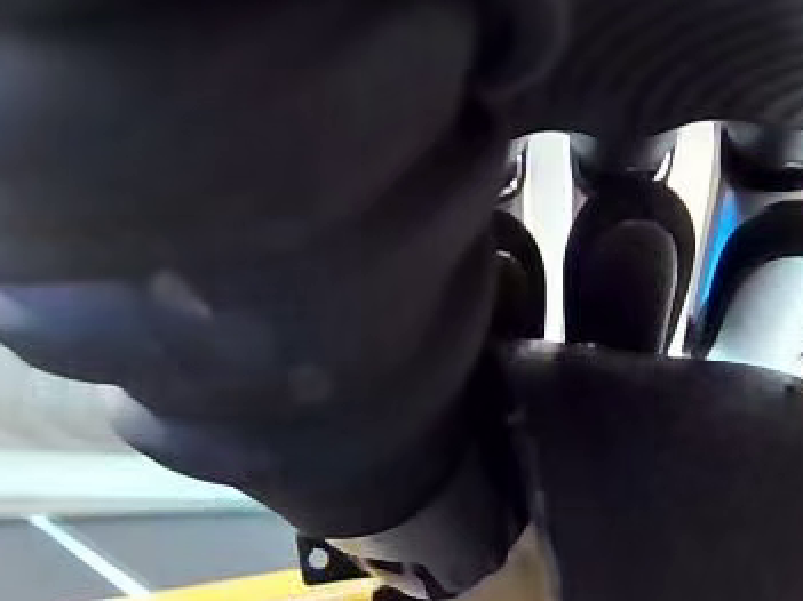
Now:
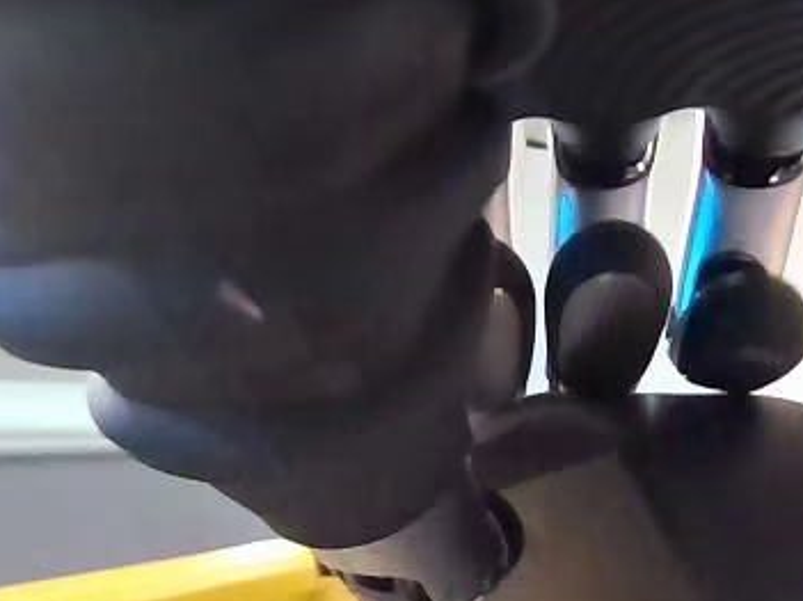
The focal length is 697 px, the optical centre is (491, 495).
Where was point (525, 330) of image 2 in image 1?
on the gripper
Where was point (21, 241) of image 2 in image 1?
on the gripper
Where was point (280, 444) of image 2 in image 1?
on the gripper
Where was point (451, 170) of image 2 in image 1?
on the gripper
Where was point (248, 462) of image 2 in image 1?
on the gripper
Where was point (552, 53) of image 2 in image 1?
on the gripper
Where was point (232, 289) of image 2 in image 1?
on the gripper
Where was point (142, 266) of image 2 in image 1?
on the gripper
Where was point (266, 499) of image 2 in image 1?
on the gripper
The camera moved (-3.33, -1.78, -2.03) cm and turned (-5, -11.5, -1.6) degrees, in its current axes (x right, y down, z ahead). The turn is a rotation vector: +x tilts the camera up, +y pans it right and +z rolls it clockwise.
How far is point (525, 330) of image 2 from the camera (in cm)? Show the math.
Same point in image 1: it moves with the camera, so can't triangulate
Estimated depth ≈ 11.7 cm
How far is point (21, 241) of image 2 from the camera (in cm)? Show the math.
Same point in image 1: it moves with the camera, so can't triangulate
Estimated depth ≈ 4.8 cm
